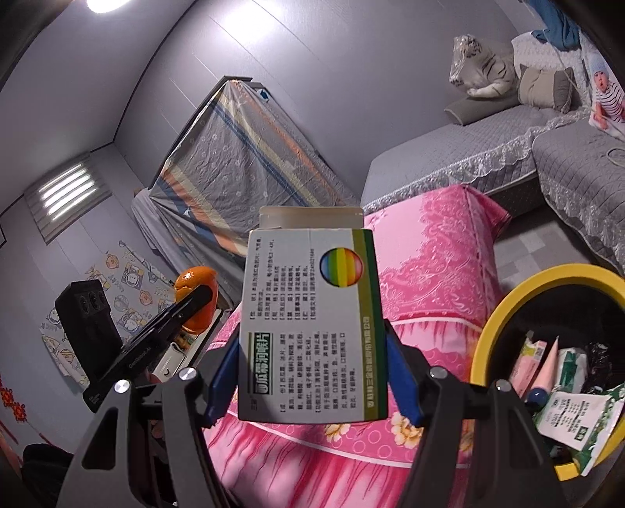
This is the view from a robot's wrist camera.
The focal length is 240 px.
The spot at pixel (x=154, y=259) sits 8.0 feet from the camera.
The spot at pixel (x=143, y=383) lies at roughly 0.6 feet from the camera.
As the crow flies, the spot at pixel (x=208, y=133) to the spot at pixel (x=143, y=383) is 6.0 feet.
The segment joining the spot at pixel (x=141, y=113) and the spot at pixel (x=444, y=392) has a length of 11.3 feet.
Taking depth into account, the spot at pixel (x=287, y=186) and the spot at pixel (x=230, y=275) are 3.8 feet apart.
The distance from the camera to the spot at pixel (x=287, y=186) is 5.3 feet.
